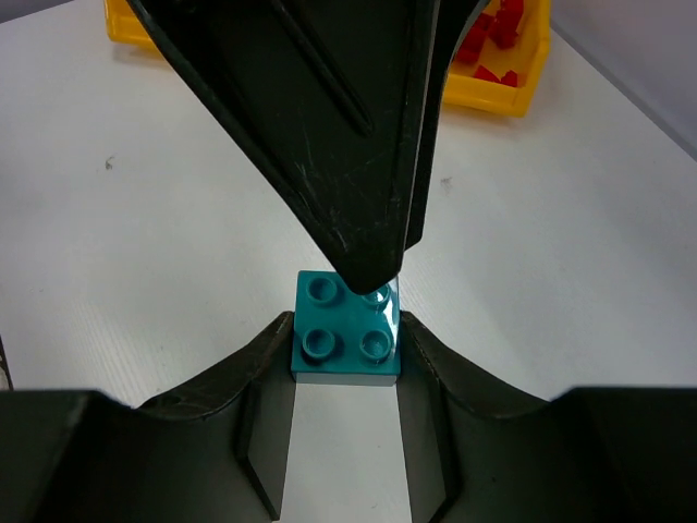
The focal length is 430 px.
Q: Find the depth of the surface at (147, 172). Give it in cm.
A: 44.7
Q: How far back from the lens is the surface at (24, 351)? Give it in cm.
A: 36.9
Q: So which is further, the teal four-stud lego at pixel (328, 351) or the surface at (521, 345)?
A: surface at (521, 345)
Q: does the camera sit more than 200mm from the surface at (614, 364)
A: Yes.
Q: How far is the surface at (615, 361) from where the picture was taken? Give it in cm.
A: 37.0
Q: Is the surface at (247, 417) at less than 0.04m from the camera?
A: No.
